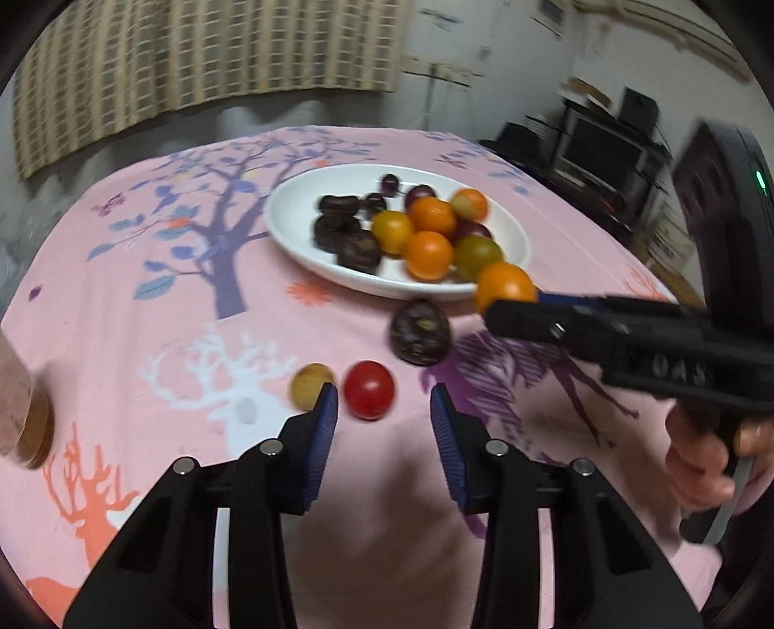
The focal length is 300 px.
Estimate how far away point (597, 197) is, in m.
0.863
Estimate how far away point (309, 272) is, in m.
0.230
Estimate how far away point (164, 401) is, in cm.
13.8
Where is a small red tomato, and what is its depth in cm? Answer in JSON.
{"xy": [367, 390], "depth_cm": 14.6}
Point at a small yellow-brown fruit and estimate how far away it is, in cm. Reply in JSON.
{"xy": [310, 384], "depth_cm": 14.7}
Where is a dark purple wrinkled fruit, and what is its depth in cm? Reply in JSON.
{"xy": [420, 337], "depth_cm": 18.0}
